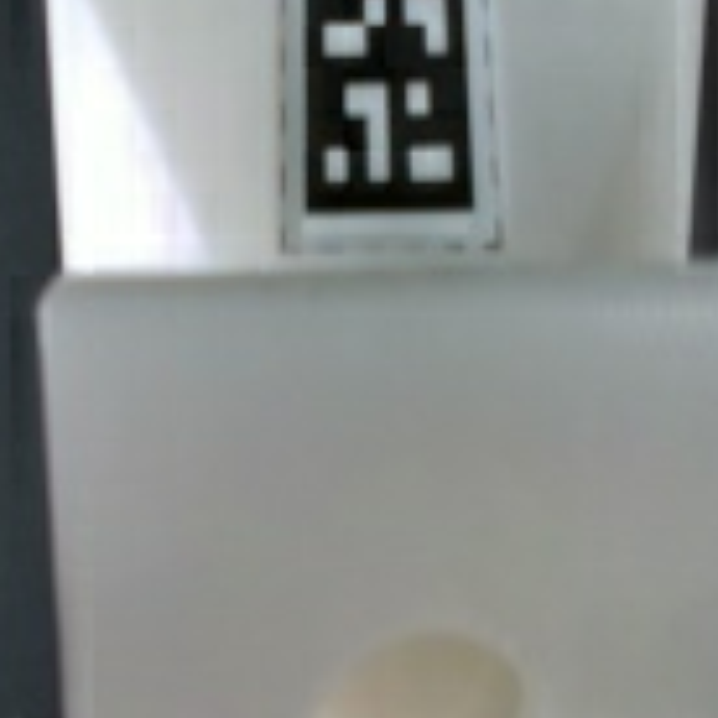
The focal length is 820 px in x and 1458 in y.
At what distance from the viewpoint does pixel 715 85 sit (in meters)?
0.124

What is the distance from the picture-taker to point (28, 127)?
0.120m

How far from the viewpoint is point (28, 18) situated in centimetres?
11.7

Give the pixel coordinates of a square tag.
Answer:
(392, 80)

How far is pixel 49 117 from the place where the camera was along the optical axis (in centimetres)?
12.0

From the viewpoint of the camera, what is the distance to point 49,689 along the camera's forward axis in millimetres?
134

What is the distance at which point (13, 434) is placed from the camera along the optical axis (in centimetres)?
12.7

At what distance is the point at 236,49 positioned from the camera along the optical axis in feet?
0.276

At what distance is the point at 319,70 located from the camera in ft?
0.277
